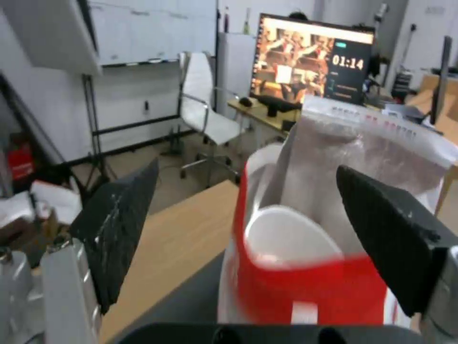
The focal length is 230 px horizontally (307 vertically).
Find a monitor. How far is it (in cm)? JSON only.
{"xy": [303, 58], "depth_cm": 131.6}
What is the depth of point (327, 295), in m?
0.23
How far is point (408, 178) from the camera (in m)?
0.37
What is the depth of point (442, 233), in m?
0.08
